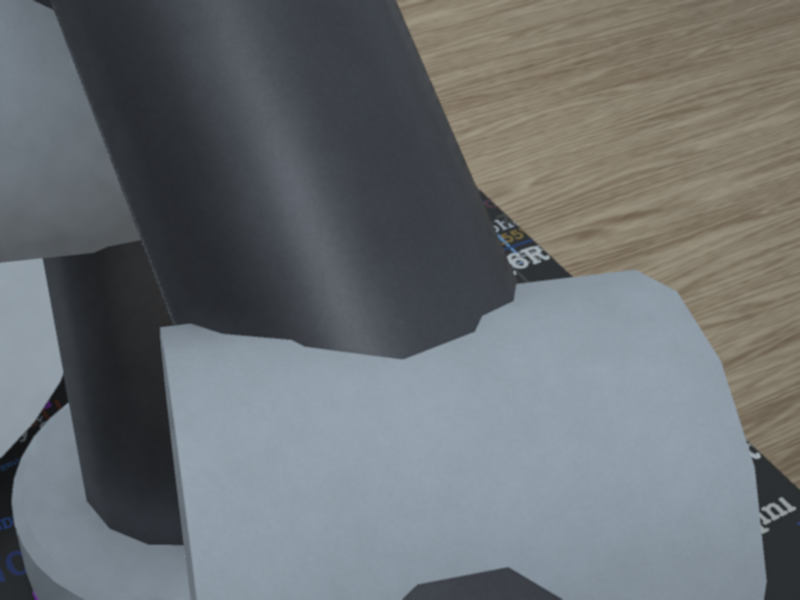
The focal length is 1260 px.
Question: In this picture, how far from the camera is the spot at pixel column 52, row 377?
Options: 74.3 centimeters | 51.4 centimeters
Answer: 51.4 centimeters

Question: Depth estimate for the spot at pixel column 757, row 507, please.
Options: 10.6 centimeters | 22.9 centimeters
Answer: 22.9 centimeters

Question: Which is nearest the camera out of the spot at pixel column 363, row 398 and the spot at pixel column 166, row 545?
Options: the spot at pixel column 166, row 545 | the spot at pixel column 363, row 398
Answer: the spot at pixel column 363, row 398

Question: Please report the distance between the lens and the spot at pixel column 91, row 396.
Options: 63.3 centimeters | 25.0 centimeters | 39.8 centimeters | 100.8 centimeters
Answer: 39.8 centimeters

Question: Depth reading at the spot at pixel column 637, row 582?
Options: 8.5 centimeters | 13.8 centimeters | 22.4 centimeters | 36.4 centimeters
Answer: 22.4 centimeters

